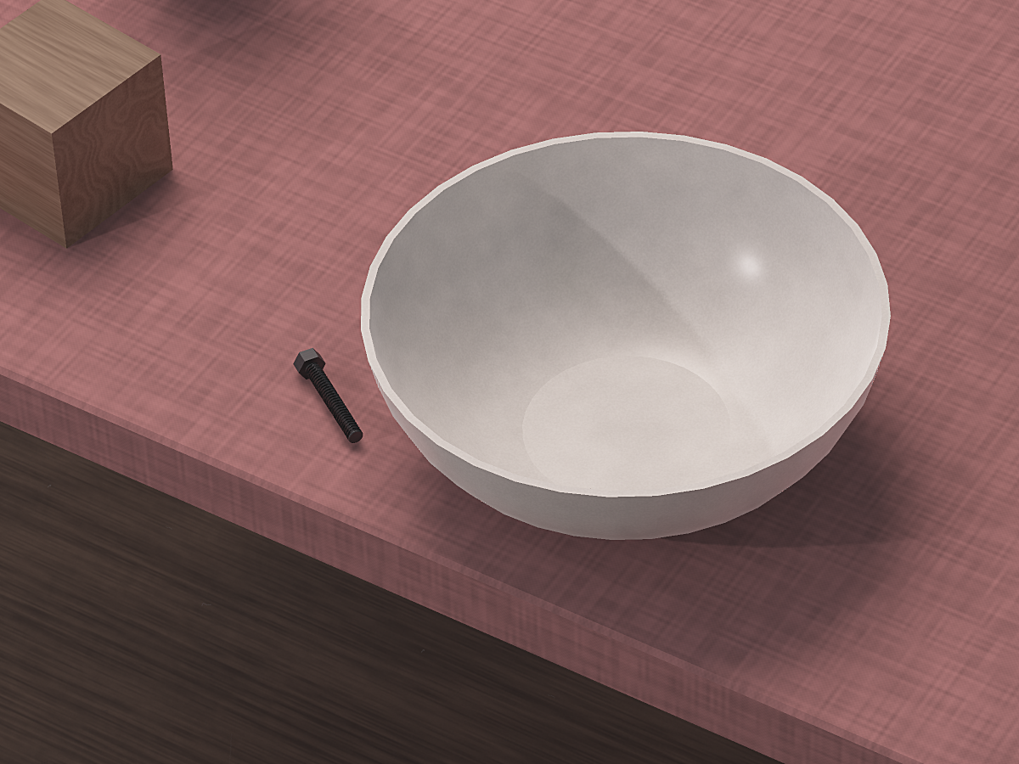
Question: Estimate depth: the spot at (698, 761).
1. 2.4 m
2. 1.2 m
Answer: 1

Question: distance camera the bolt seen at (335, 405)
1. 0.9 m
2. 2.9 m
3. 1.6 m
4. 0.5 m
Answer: 3

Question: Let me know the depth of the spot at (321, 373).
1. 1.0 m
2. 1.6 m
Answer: 2

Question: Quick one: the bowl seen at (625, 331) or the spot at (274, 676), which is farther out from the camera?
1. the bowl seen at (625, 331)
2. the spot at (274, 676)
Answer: 2

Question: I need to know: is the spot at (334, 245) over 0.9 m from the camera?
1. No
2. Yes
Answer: 2

